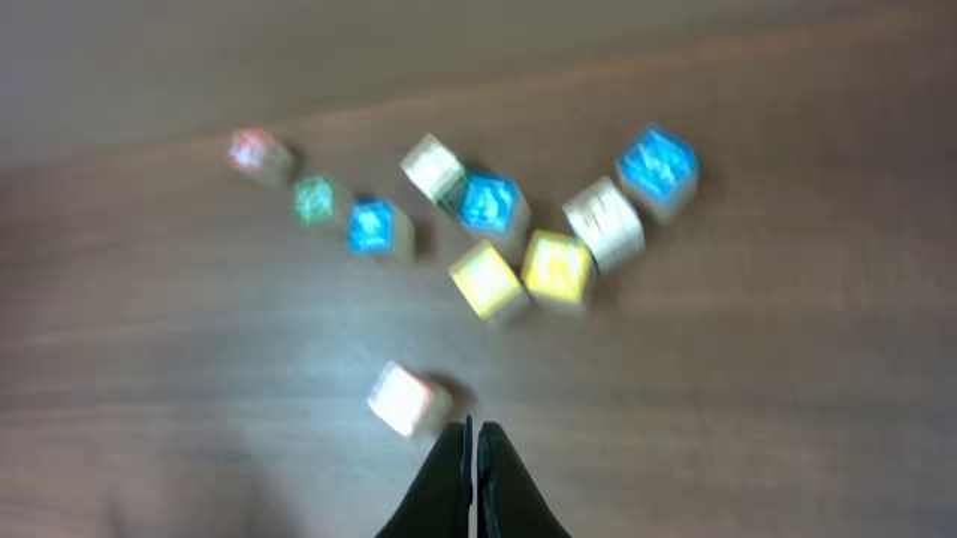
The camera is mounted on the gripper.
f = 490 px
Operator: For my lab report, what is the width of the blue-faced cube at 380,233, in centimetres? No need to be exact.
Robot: 4 cm
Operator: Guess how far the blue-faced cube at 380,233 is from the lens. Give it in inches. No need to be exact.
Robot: 12 in
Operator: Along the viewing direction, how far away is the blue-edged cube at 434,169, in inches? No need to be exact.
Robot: 12 in
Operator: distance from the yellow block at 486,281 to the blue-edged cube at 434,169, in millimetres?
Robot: 84 mm
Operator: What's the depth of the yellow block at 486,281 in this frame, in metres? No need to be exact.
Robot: 0.27 m
